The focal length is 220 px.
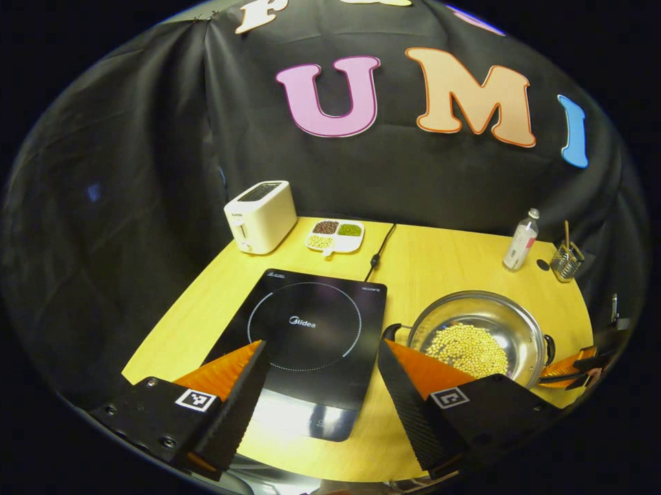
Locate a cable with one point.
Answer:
(379,247)

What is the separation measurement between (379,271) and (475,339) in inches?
10.92

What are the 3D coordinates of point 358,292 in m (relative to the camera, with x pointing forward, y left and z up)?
(0.380, -0.050, -0.090)

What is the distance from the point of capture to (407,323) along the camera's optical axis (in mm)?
368

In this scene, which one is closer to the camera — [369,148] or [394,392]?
[394,392]

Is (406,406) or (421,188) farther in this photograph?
(421,188)

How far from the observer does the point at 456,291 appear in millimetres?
420

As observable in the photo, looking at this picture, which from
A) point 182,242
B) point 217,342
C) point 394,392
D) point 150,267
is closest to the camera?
point 394,392

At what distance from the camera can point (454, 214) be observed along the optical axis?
576mm

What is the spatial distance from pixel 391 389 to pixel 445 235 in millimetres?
591

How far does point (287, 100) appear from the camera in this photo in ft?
1.529

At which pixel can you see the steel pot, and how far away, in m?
[476,330], 0.298 m

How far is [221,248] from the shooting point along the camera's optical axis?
751 millimetres

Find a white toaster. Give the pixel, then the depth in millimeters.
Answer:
(258, 216), 482 millimeters

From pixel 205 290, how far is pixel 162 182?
37.4 cm

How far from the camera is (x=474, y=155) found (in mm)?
433

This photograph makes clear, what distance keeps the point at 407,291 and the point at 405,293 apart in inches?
0.42

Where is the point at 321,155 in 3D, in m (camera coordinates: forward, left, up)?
(0.557, 0.024, 0.290)

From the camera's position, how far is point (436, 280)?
0.453 m

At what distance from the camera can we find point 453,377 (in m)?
0.084

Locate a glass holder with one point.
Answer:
(565, 260)

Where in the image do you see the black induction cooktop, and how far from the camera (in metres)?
[300,330], 0.322 metres

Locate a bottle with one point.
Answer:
(520, 240)
